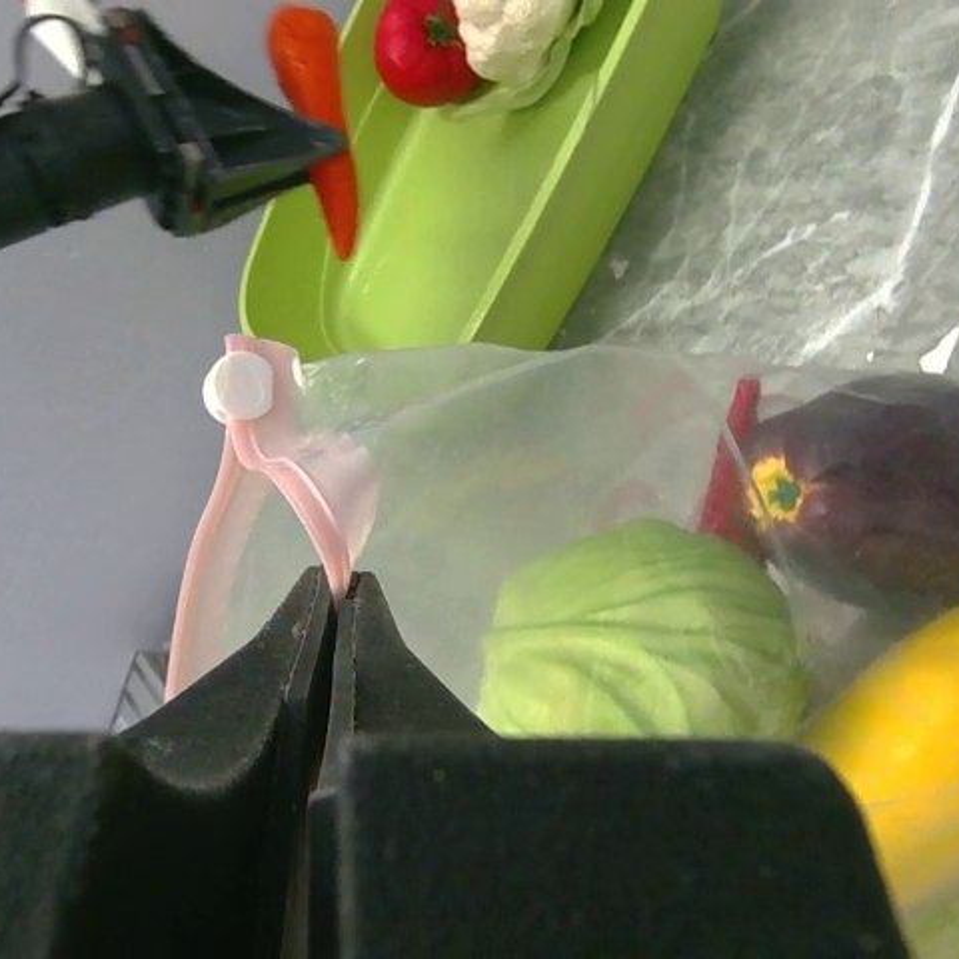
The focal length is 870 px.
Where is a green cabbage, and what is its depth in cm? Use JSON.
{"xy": [642, 644], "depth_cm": 25.4}
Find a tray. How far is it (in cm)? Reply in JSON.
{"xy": [496, 194], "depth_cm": 57.4}
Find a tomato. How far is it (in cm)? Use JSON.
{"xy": [424, 70], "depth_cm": 57.6}
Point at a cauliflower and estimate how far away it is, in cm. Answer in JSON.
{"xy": [502, 64], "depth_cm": 52.5}
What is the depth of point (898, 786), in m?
0.23
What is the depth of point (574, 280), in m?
0.48
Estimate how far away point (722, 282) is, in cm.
43.3
